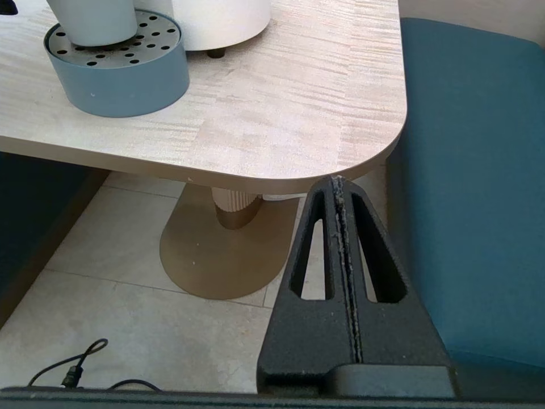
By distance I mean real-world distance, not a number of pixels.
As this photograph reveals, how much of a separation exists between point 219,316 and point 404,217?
1.696 ft

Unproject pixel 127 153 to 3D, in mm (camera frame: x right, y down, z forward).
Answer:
(-127, -45, 334)

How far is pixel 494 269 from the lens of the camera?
2.014 feet

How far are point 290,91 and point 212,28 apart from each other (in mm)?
106

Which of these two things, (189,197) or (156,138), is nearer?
(156,138)

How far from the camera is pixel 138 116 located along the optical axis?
0.367 m

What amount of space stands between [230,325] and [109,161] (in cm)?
67.8

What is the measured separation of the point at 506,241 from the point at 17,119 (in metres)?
0.749

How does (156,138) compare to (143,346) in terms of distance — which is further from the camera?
(143,346)

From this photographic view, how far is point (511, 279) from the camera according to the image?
60.3cm

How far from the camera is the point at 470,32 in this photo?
1182 mm

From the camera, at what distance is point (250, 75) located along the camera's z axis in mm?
422

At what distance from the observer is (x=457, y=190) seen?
2.404 feet

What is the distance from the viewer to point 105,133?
0.349 metres

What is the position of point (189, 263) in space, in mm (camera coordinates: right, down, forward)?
(-226, 165, 1039)

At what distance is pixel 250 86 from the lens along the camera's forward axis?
1.339 feet

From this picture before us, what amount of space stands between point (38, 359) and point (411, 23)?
1.461 m

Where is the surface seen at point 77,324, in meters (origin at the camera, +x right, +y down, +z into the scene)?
(-0.481, 0.297, 0.945)

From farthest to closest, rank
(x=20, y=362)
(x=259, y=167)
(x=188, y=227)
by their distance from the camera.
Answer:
(x=188, y=227), (x=20, y=362), (x=259, y=167)

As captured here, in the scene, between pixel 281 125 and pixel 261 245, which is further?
pixel 261 245

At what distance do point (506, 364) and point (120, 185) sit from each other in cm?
114.3

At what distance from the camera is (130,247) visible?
1.081m

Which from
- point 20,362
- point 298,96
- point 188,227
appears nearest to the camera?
point 298,96
